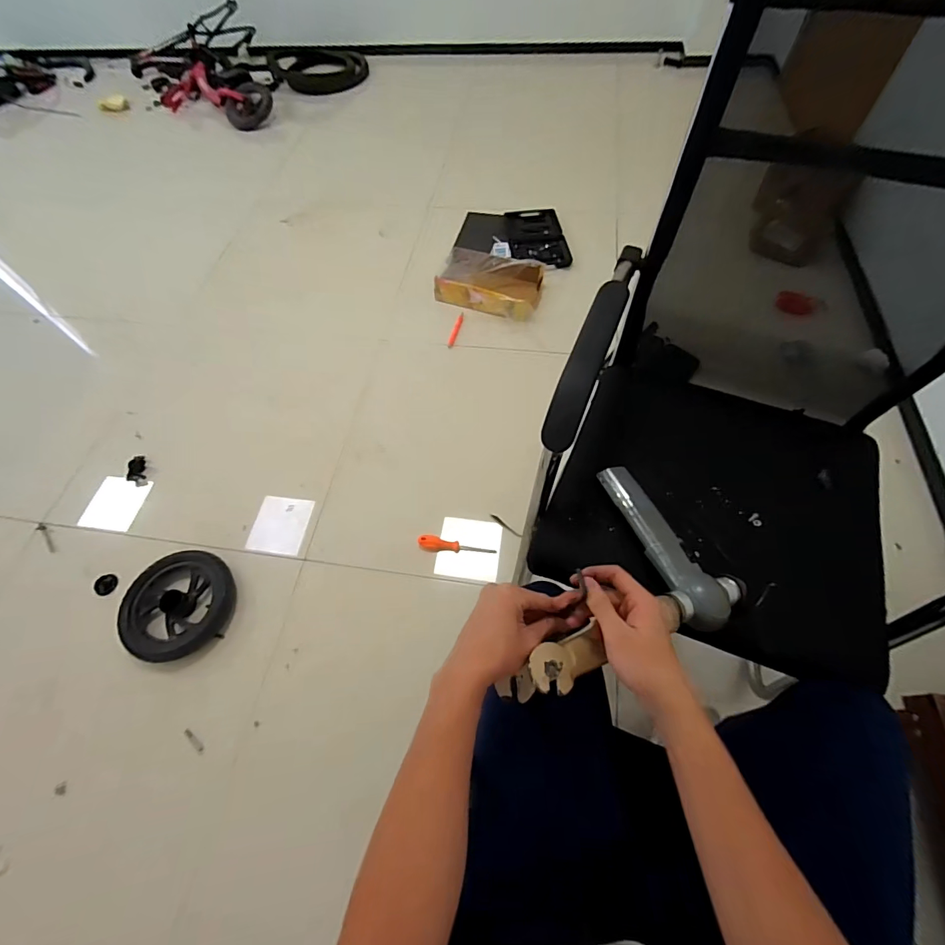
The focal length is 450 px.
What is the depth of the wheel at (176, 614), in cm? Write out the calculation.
Opposite edges: (119, 605), (236, 605)
True size ≈ 29.0 cm
Size in the image = 236 - 119 = 117 px
Distance from the camera = focal length · true size / size in the image = 450 · 29.0 / 117 = 111.5 cm
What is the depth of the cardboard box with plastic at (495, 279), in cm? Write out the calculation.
Opposite edges: (435, 276), (541, 296)
True size ≈ 38.0 cm
Size in the image = √((541 - 435)² + (296 - 276)²) = 108 px
Distance from the camera = focal length · true size / size in the image = 450 · 38.0 / 108 = 158.3 cm
